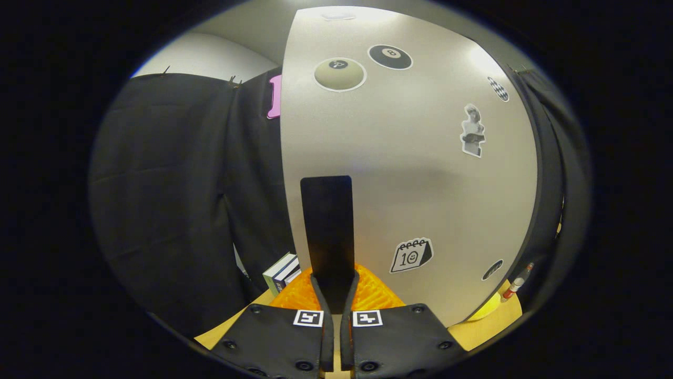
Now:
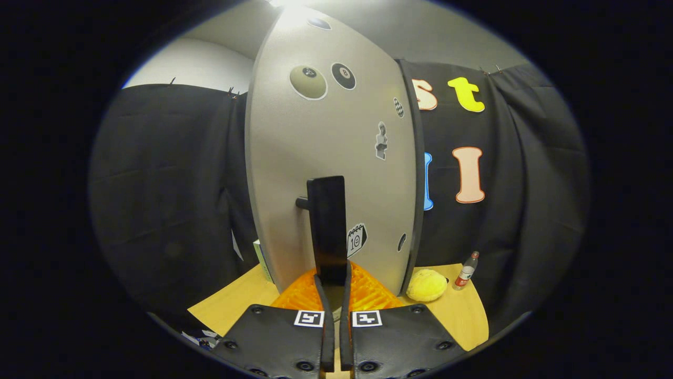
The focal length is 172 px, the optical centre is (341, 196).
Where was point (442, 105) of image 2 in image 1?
hidden
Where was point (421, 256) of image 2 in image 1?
hidden
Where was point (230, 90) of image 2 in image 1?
[231, 79]
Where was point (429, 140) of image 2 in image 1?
hidden
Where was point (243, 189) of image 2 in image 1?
[247, 192]
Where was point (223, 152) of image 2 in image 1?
[224, 151]
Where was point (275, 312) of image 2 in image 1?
on the gripper
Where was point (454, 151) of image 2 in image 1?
hidden
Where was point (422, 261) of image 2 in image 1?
hidden
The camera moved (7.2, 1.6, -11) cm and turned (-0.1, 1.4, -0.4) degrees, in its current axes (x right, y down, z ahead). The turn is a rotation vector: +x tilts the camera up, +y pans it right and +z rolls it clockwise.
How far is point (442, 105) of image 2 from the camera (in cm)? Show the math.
Same point in image 1: hidden, so can't triangulate
Estimated depth ≈ 59.8 cm
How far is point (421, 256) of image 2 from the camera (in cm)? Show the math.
Same point in image 1: hidden, so can't triangulate
Estimated depth ≈ 74.6 cm
